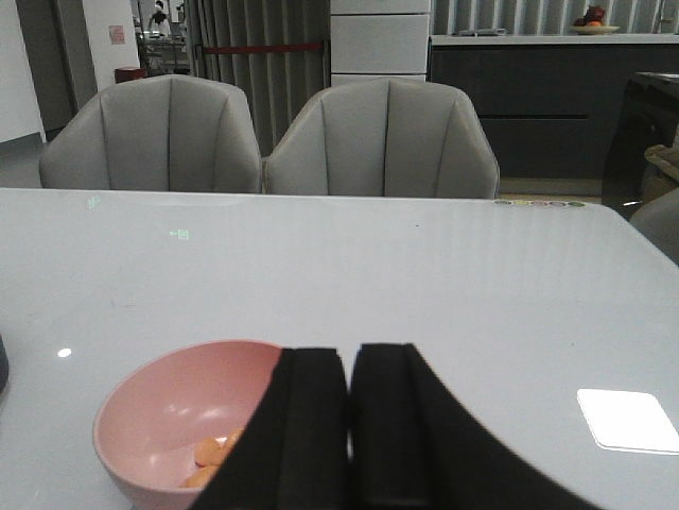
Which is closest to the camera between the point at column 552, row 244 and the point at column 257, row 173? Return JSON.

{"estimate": "point at column 552, row 244"}

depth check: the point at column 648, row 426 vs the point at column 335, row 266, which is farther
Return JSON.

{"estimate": "point at column 335, row 266"}

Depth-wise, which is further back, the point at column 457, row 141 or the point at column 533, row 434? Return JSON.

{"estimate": "point at column 457, row 141"}

